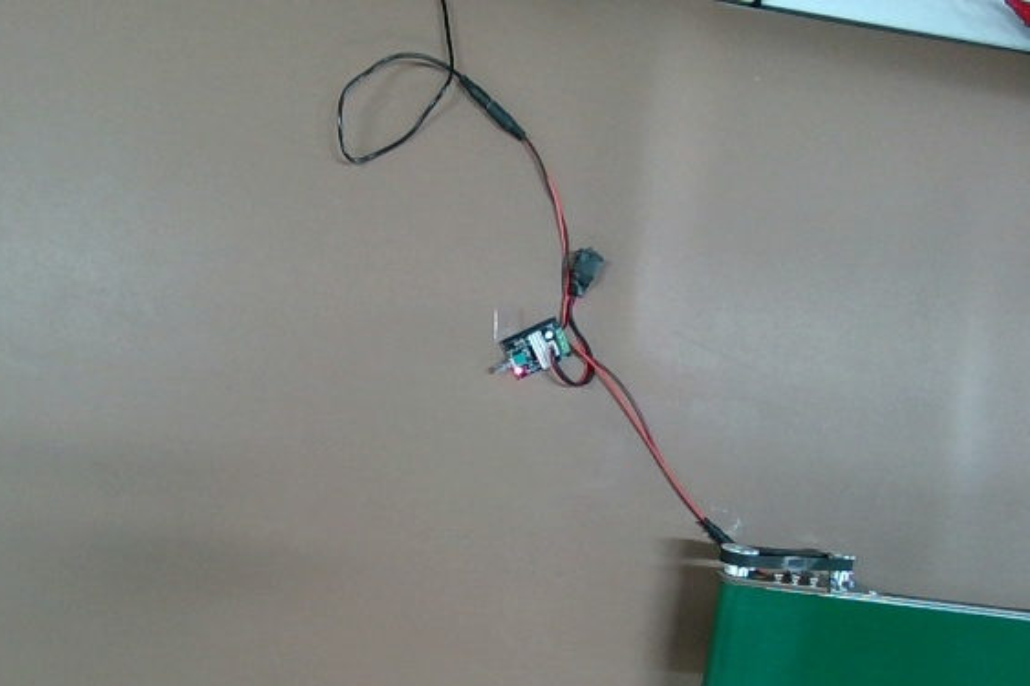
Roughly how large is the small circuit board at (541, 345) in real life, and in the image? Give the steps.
Physical size ≈ 5.5 cm
Edge pixels: (504, 363), (566, 335)
Size in the image = √((566 − 504)² + (363 − 335)²) = 68 px
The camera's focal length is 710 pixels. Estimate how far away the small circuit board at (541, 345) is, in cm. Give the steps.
Depth = focal length × physical size / size in the image = 710 × 5.5 / 68 = 57.4 cm
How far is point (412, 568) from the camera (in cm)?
60.3
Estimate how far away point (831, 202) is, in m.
0.586
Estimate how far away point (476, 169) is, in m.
0.573
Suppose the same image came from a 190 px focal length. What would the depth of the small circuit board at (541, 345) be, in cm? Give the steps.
Depth = focal length × physical size / size in the image = 190 × 5.5 / 68 = 15.4 cm
